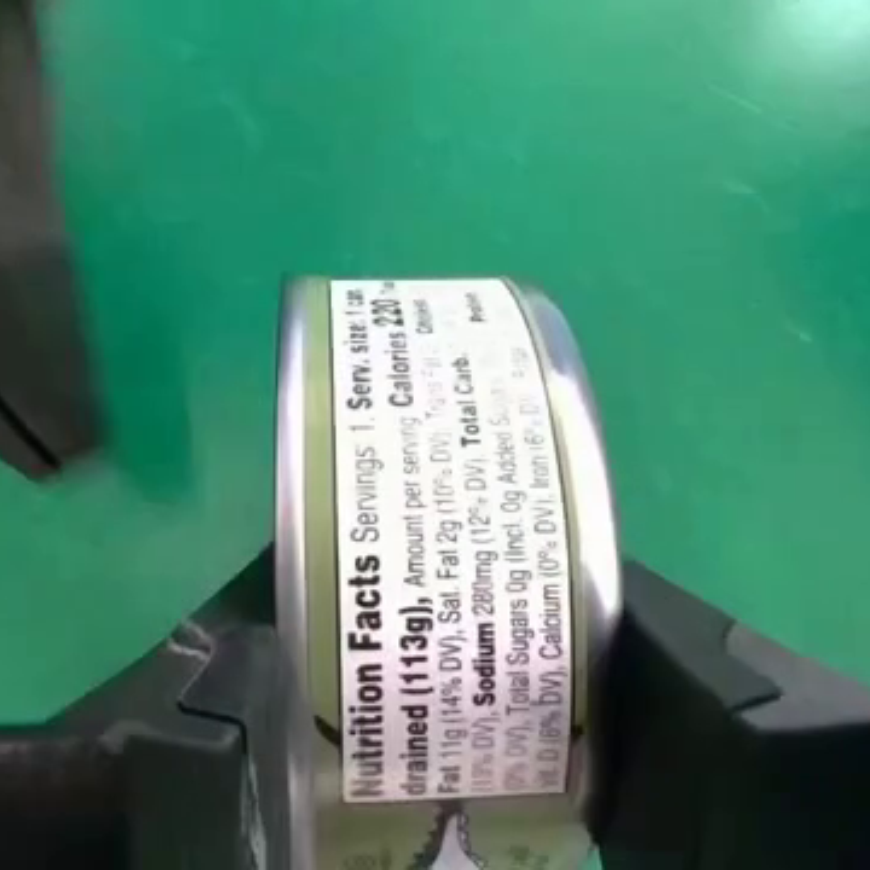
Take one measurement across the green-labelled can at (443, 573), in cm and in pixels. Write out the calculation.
True size ≈ 3.3 cm
Edges: (276, 573), (617, 573)
Size in the image = 617 − 276 = 341 px
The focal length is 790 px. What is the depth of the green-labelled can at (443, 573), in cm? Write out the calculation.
Distance = focal length × true size / size in the image = 790 × 3.3 / 341 = 7.6 cm
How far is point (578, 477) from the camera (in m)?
0.08
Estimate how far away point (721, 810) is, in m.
0.06
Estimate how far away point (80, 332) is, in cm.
12.9
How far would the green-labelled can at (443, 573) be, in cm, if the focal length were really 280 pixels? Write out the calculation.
Distance = focal length × true size / size in the image = 280 × 3.3 / 341 = 2.7 cm
